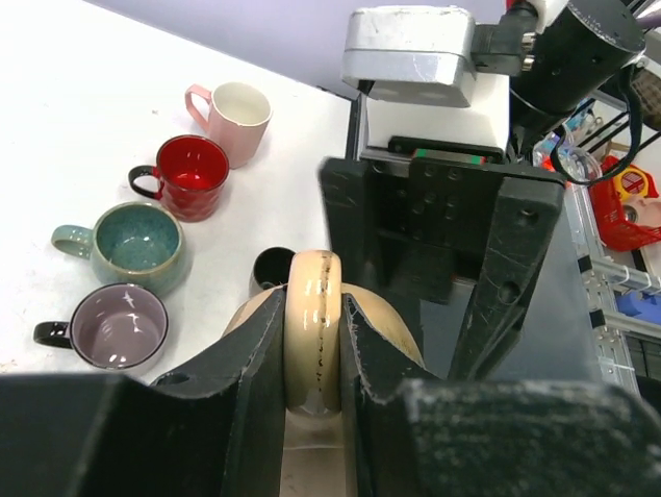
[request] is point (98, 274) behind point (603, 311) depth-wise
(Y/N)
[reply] N
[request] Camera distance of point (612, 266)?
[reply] 83.0 centimeters
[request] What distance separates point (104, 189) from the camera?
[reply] 54.7 centimeters
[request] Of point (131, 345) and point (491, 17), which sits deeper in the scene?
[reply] point (491, 17)
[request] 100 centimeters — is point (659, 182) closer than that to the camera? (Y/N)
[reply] N
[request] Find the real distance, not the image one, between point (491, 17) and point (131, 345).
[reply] 73.7 centimeters
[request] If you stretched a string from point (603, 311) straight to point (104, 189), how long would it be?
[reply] 88.2 centimeters
